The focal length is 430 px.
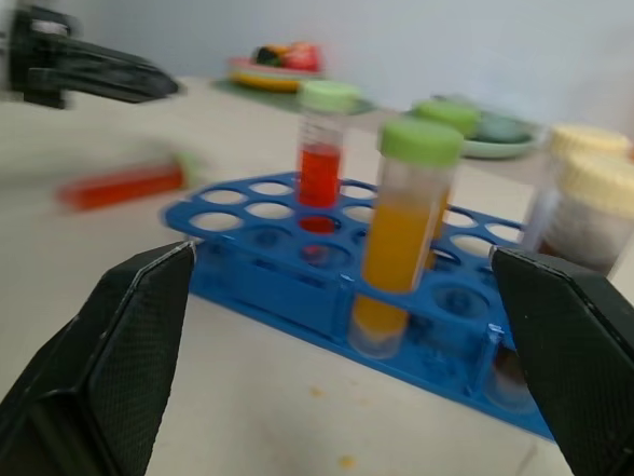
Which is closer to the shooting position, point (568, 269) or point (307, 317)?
point (568, 269)

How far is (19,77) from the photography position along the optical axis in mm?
259

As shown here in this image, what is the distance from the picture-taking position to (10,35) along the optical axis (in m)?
0.246

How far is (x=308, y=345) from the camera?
0.775 ft

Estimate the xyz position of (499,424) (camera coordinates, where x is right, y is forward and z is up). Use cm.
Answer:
(8.7, 20.4, -8.9)

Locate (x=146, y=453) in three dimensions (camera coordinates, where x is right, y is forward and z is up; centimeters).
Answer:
(-2.8, 7.0, -3.6)

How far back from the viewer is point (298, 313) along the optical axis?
0.229 m

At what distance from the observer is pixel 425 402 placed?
212mm

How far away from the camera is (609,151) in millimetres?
195

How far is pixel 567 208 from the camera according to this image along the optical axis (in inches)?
6.32

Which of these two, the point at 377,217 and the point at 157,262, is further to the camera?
the point at 377,217

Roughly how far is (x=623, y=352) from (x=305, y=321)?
0.176 m

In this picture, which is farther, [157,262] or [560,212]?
[560,212]

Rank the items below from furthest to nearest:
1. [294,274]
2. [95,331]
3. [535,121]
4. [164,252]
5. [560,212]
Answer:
1. [535,121]
2. [294,274]
3. [560,212]
4. [164,252]
5. [95,331]

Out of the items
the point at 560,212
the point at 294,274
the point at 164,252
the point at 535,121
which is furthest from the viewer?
the point at 535,121

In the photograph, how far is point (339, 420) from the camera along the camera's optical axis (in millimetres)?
196

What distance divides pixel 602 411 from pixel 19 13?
0.333 meters

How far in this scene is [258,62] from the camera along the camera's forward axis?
2.662ft

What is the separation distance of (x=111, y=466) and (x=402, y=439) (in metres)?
0.158

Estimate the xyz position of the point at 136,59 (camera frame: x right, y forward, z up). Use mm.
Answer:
(-126, 289, 124)

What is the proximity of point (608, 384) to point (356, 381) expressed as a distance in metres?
0.164
